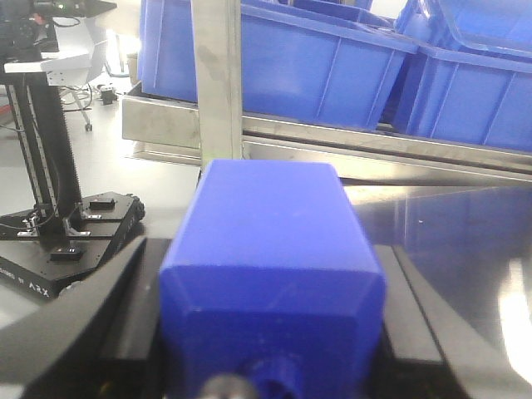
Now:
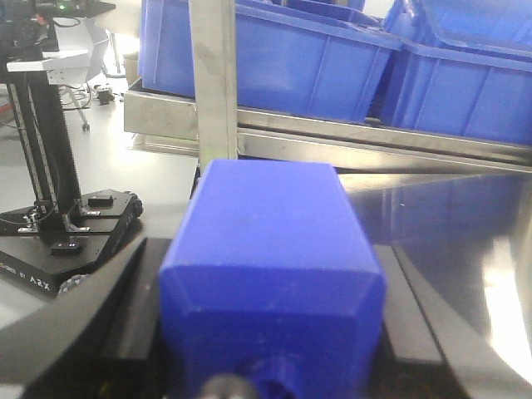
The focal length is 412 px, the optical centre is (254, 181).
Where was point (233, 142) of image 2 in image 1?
[238, 151]
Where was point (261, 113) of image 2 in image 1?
[267, 120]
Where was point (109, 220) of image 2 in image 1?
[110, 224]
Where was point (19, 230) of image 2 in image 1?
[18, 234]
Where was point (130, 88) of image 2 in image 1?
[129, 93]
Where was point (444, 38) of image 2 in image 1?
[463, 41]
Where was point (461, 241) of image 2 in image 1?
[486, 264]
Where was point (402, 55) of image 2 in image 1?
[418, 58]
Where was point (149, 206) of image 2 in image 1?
[151, 210]
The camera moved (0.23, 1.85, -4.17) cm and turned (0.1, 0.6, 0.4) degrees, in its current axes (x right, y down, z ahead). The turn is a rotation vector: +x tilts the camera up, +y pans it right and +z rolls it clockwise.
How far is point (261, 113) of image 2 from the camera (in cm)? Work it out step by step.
Same point in image 1: (267, 120)
Lens distortion: small
Without the rotation = (267, 120) rotated by (-0.1, -0.6, -0.4) degrees = (262, 121)
Shift in y = 121 - 113 = 8 px, too small to triangulate
Depth by eye ≈ 69.9 cm
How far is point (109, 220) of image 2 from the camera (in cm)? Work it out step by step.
Same point in image 1: (110, 224)
Lens distortion: small
Without the rotation = (110, 224) rotated by (-0.1, -0.6, -0.4) degrees = (105, 226)
Shift in y = 226 - 220 = 6 px, too small to triangulate
Depth by eye ≈ 167.0 cm
